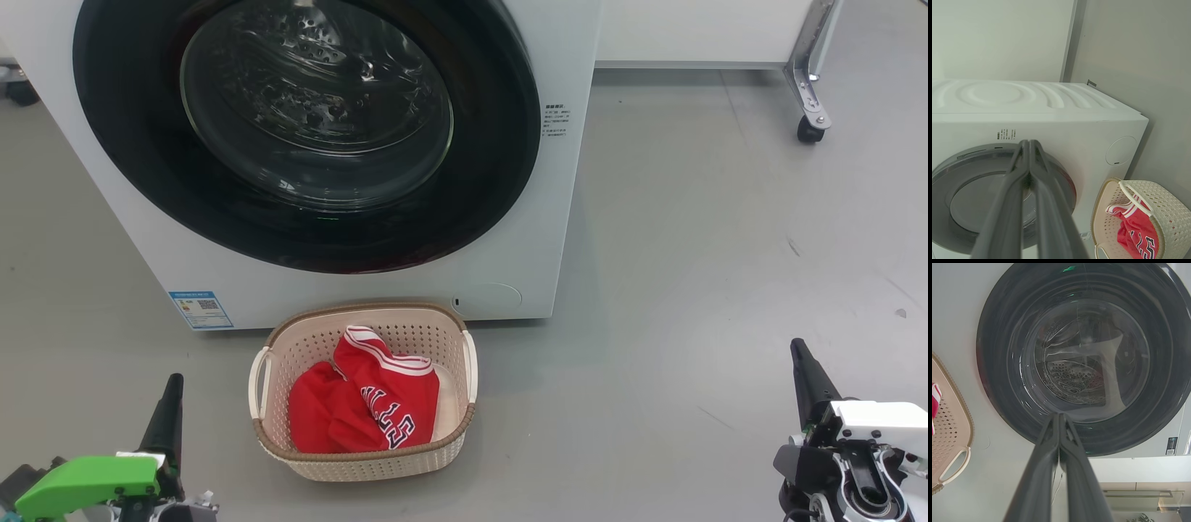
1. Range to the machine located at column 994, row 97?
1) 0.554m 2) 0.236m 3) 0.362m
1
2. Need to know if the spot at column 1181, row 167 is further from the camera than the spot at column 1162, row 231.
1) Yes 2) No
1
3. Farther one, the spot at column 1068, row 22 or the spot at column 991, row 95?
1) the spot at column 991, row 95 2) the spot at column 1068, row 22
2
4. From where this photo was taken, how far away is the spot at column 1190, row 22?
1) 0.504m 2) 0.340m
1
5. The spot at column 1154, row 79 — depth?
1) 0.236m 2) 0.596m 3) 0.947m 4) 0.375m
2
